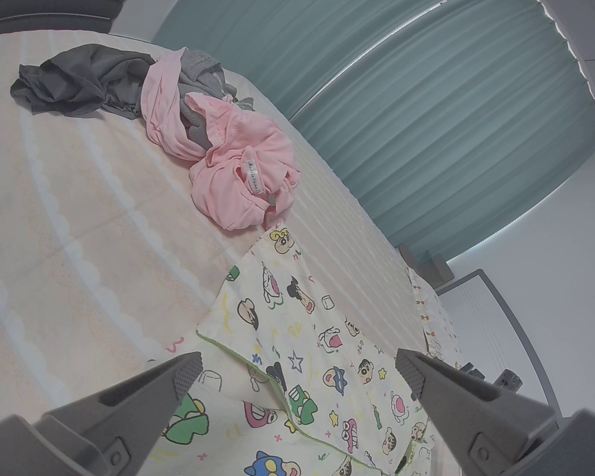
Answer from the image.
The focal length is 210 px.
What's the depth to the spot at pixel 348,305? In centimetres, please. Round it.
41 cm
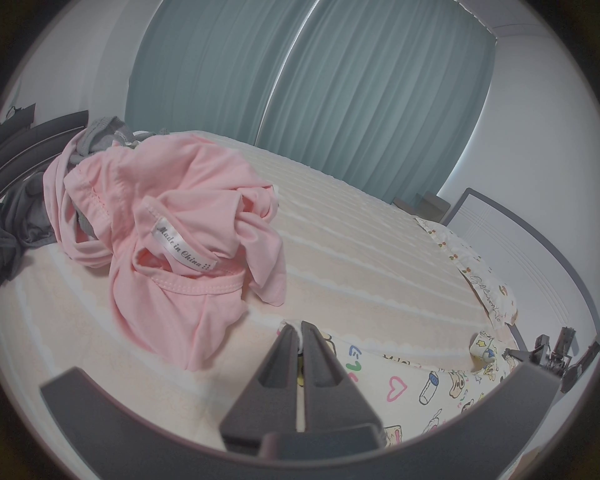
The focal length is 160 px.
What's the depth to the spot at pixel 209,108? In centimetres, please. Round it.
96 cm
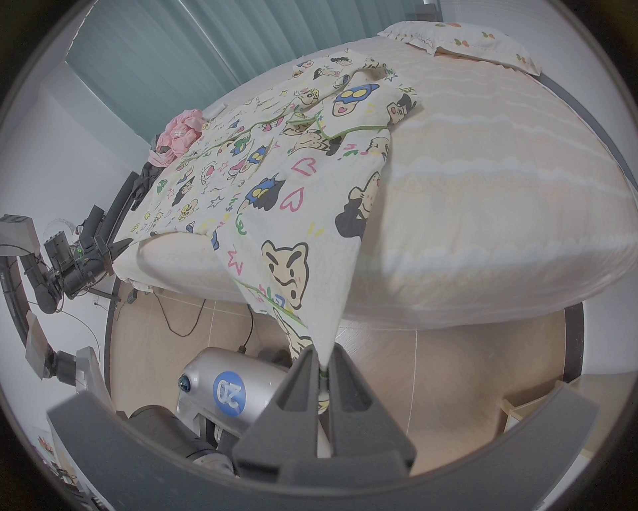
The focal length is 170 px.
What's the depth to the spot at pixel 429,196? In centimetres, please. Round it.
11 cm
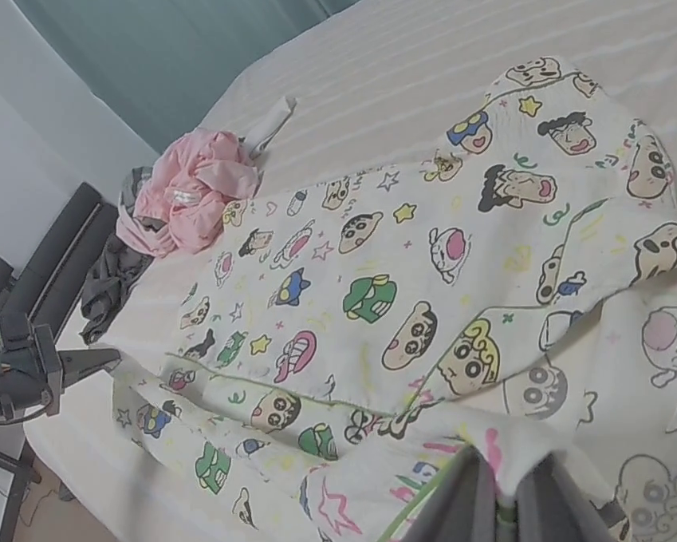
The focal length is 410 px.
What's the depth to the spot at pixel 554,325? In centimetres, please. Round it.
20 cm
